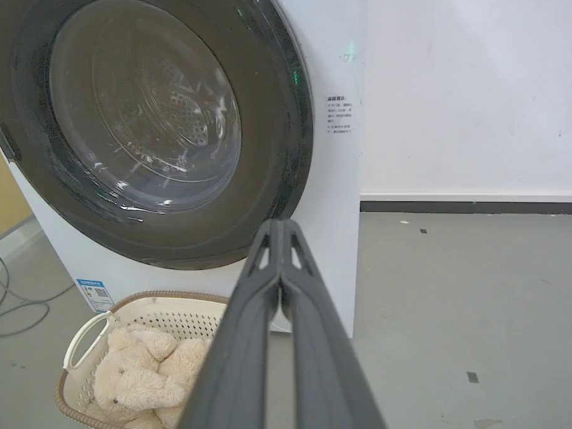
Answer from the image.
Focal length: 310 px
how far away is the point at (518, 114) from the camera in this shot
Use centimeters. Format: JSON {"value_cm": 82.4}
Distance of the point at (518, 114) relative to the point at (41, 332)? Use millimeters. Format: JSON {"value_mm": 1359}
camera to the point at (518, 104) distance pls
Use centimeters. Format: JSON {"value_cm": 81.1}
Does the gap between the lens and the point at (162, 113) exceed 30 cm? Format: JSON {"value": true}
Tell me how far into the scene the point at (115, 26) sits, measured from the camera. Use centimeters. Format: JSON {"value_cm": 39.0}
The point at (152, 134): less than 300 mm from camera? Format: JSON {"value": false}
